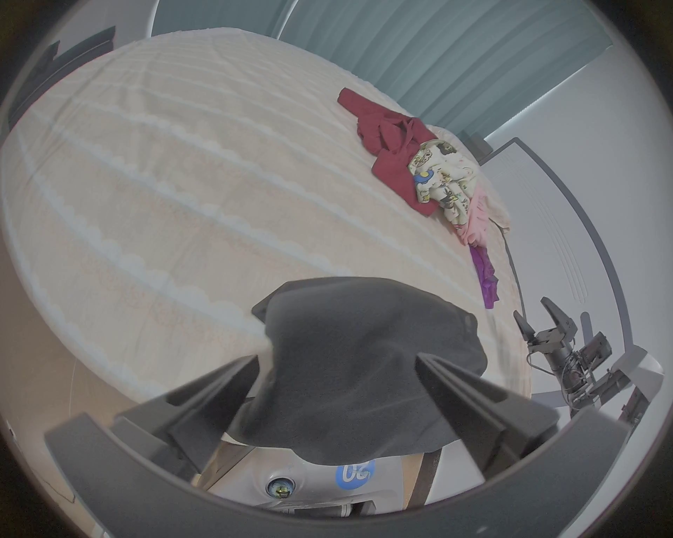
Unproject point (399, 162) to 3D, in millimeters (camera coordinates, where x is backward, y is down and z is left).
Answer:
(-269, -178, -107)

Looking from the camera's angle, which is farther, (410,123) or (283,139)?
(410,123)

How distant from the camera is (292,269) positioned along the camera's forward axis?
162 millimetres

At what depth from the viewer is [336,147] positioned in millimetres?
271

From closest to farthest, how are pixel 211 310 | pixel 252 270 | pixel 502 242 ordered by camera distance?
pixel 211 310
pixel 252 270
pixel 502 242

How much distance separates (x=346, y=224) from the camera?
0.707ft

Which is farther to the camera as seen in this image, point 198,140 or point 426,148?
point 426,148

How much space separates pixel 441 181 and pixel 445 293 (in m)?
0.193

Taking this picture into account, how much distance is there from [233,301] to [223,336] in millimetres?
28

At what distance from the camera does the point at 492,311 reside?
36.1 centimetres

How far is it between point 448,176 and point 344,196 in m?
0.211

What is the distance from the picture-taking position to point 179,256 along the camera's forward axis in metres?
0.117

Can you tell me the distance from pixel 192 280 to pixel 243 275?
0.133 feet

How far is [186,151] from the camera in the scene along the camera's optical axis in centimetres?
14.3

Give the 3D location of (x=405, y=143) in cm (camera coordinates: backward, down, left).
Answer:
(-28.6, -23.5, -13.1)

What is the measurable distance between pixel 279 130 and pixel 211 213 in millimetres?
178

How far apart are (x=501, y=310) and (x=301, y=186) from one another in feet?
1.994

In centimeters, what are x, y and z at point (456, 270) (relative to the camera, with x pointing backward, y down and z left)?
(-32.3, 0.3, -24.2)

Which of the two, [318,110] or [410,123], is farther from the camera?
[410,123]

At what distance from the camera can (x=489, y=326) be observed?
1.077 ft

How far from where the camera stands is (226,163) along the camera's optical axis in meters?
0.165

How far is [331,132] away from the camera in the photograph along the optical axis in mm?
284

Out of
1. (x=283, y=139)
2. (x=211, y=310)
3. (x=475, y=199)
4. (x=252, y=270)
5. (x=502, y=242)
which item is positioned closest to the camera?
(x=211, y=310)
